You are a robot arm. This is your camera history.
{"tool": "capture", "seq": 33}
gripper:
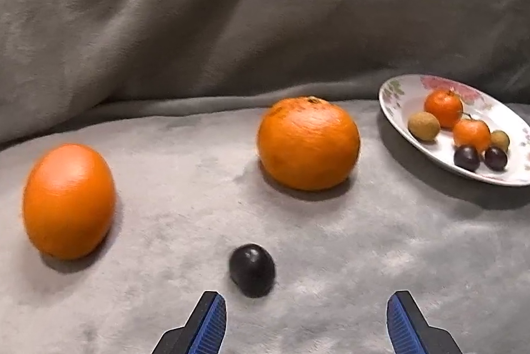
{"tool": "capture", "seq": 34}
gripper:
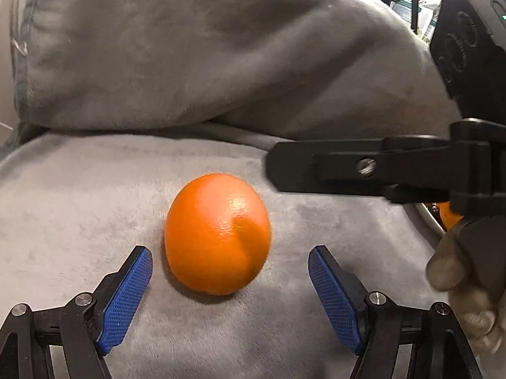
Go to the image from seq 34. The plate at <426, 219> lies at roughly 9.4 inches from the camera.
